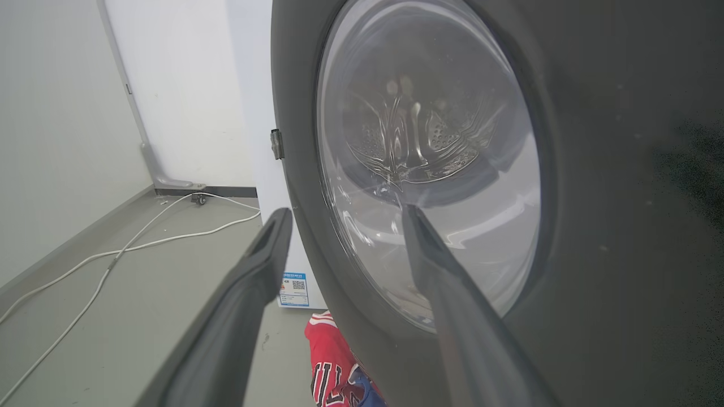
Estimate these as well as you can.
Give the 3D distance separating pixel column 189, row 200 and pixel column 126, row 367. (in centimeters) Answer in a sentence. Going straight from pixel column 189, row 200 to pixel column 126, row 367 covers 74 centimetres.
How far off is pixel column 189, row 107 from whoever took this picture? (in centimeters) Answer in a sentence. By my estimate, pixel column 189, row 107 is 102 centimetres from the camera.
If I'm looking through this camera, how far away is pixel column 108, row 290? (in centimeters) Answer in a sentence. Along the camera's viewing axis, pixel column 108, row 290 is 75 centimetres out.
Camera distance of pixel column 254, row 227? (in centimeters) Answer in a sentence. From where the picture was taken, pixel column 254, row 227 is about 102 centimetres away.
